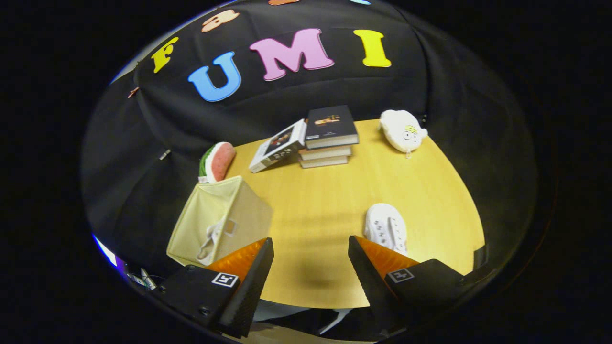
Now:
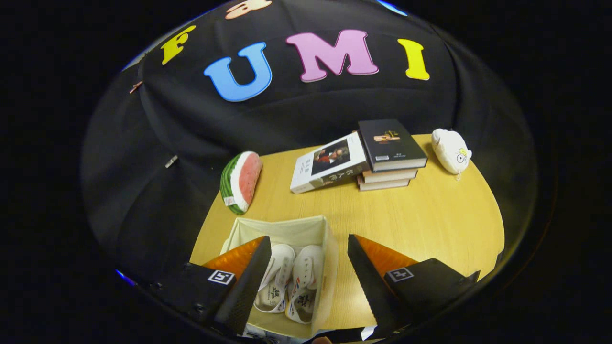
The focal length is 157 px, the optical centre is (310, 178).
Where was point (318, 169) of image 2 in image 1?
[268, 151]
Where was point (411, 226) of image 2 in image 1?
[343, 199]
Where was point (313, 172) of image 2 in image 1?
[265, 153]
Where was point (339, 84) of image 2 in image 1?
[299, 79]
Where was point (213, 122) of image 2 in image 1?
[198, 119]
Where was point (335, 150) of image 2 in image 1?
[284, 135]
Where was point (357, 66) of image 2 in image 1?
[312, 61]
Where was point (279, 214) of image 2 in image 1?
hidden
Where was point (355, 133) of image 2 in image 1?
[302, 119]
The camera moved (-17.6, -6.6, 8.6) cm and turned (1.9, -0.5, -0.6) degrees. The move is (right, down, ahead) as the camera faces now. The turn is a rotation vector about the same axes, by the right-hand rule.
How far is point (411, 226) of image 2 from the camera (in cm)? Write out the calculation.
In image 1: (343, 199)
Lens distortion: too large to triangulate
Depth by eye ≈ 33.8 cm
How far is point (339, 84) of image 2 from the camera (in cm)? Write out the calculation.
In image 1: (299, 79)
Lens distortion: too large to triangulate
Depth by eye ≈ 54.7 cm
